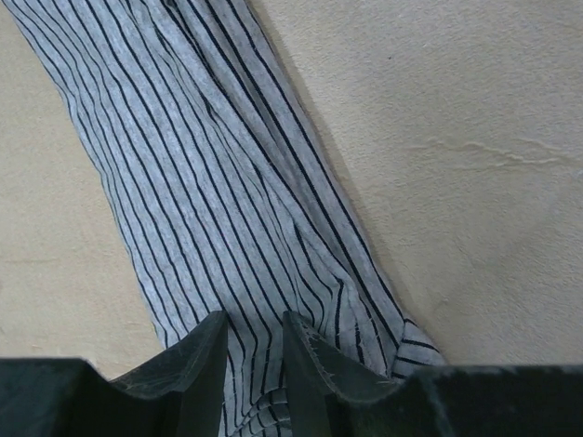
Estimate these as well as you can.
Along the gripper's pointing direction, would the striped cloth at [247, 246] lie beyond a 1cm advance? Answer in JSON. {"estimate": true}
